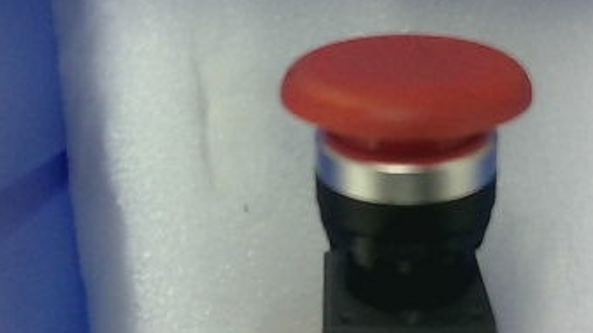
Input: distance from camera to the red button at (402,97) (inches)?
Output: Around 5.1in.
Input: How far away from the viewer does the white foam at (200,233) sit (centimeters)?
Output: Around 23.2cm.
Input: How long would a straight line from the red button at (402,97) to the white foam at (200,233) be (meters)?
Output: Around 0.120m.
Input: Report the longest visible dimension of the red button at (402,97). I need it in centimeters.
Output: Around 4.1cm.
